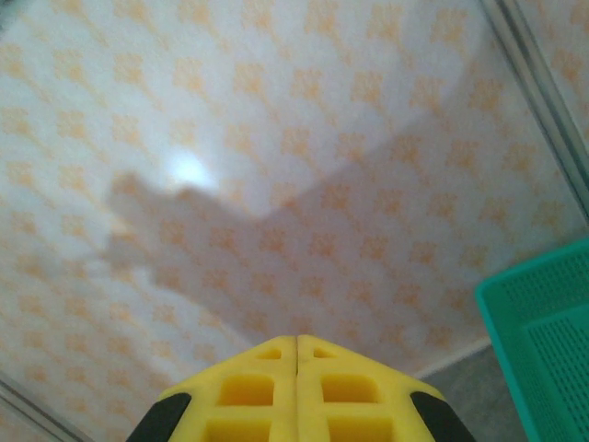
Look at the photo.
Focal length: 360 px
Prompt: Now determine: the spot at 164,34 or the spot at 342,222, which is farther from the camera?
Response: spot at 342,222

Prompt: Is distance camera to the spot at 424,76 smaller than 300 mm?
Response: nope

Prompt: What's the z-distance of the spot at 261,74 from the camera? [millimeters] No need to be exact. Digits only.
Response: 556

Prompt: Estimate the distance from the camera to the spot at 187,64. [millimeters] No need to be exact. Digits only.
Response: 554

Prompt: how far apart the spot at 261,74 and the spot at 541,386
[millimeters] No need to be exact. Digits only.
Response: 642

